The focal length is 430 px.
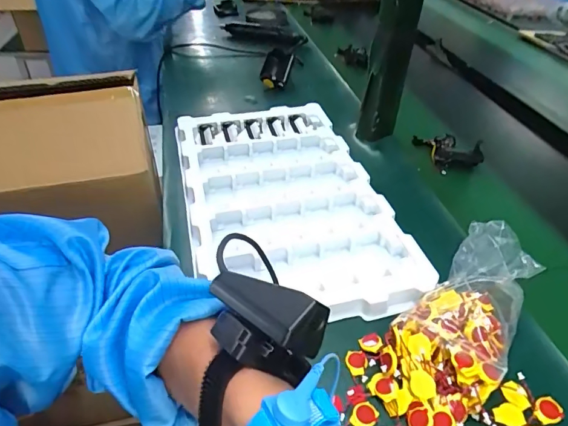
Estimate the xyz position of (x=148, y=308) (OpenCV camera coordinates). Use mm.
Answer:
(-87, 62, 277)

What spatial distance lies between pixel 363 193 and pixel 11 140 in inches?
19.64

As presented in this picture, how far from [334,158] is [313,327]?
423 mm

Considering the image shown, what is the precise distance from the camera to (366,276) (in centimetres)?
44.3

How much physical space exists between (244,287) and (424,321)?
0.215 meters

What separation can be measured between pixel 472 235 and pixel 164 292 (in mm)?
321

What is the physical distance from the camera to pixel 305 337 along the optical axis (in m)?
0.221

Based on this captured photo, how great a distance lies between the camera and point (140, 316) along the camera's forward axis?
27.3 cm

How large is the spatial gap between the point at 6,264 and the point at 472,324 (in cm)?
36.4

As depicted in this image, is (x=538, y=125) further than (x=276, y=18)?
No

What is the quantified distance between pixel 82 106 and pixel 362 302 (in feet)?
1.470

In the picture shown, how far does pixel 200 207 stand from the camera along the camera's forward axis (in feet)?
1.740

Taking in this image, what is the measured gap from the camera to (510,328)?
0.388 meters

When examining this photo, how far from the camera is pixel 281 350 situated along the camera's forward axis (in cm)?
22.2

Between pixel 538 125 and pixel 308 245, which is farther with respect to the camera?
pixel 538 125

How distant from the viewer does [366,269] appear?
45.3 cm

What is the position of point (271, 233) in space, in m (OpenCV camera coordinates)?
(-0.014, 0.024, 0.497)

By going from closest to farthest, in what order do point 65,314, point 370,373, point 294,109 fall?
point 65,314 → point 370,373 → point 294,109

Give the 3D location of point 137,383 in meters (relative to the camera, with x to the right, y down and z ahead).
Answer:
(-0.086, 0.101, 0.254)

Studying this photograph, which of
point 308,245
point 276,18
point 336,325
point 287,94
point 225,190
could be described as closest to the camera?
point 336,325

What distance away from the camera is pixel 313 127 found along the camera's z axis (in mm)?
672

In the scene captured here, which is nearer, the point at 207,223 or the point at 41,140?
the point at 207,223

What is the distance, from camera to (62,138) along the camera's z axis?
24.42 inches
